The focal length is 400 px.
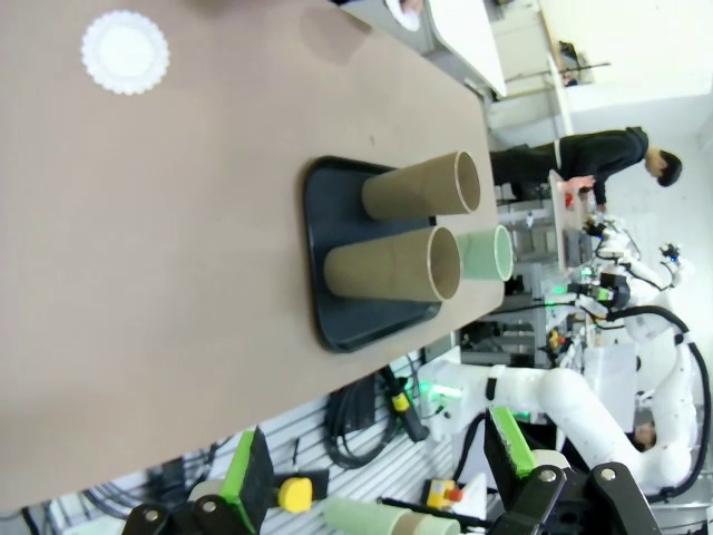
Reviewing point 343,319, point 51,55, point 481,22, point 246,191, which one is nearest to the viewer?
point 51,55

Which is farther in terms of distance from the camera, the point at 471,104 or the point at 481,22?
the point at 481,22

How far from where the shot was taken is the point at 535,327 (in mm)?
2181

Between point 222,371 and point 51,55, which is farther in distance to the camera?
point 222,371

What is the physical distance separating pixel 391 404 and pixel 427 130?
589 mm

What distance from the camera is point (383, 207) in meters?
0.580

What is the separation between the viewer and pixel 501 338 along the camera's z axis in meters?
2.764

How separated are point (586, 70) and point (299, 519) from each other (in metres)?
4.761

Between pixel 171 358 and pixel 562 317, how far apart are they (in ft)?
7.750

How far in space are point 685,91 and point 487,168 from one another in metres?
3.355

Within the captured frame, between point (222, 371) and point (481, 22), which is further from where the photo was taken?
point (481, 22)

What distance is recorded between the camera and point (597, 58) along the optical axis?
3.733m

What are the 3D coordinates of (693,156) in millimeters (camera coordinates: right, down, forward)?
(3902, -1344, 3372)

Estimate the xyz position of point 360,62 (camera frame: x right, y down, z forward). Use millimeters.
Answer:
(9, -347, 612)

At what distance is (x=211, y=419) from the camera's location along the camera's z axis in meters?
0.376

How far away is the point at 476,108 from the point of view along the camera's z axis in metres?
1.034

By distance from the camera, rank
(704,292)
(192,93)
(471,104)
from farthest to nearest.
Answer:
(704,292), (471,104), (192,93)

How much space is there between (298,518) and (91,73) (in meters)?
0.727

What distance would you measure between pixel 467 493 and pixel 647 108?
12.503 feet

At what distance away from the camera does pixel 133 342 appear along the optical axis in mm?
320

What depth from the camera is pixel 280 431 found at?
2.054 feet

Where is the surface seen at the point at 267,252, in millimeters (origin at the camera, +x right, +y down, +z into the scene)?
(-98, -23, 452)

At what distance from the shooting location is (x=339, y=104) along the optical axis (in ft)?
1.848
